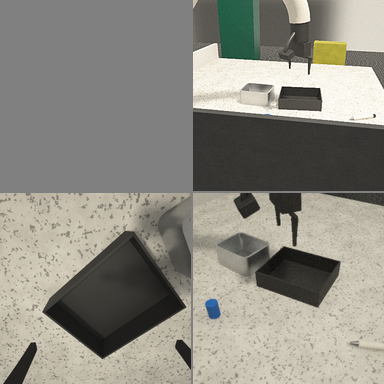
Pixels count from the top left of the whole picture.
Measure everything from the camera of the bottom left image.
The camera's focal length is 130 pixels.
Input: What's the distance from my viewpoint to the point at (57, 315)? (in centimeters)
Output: 23.8 centimeters
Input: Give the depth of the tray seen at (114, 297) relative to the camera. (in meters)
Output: 0.263 meters
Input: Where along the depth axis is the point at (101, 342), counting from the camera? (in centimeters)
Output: 30.1 centimeters
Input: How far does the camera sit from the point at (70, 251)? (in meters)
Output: 0.226 meters
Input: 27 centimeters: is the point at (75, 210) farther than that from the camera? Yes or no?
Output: No
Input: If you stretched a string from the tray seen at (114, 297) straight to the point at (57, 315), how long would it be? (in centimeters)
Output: 11.2 centimeters
